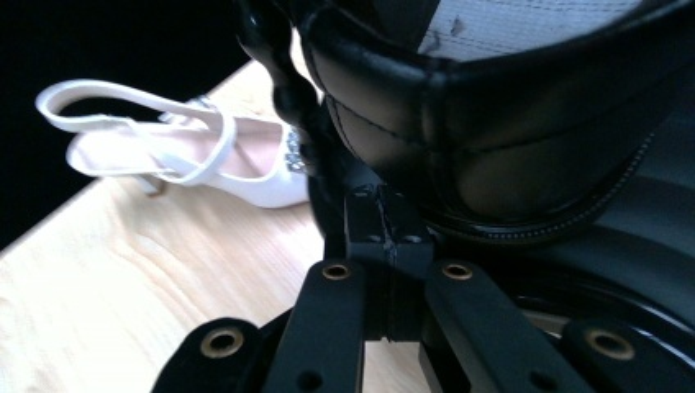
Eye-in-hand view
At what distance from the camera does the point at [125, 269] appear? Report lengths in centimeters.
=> I'd say 28.6 cm.
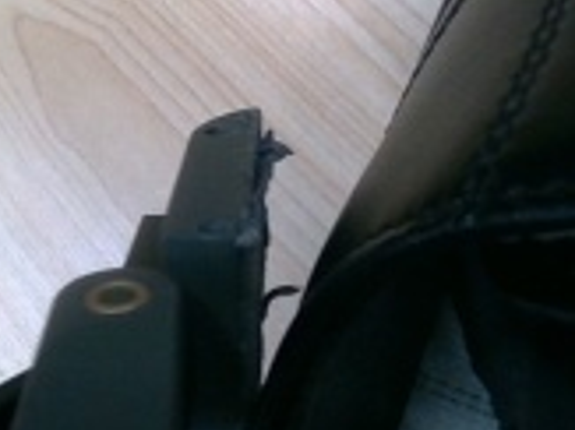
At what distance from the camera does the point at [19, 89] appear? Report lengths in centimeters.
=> I'd say 18.5 cm.
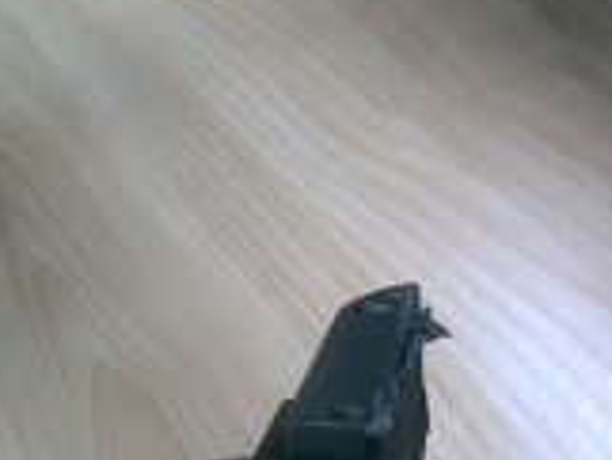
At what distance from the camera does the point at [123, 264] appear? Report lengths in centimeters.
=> I'd say 30.3 cm.
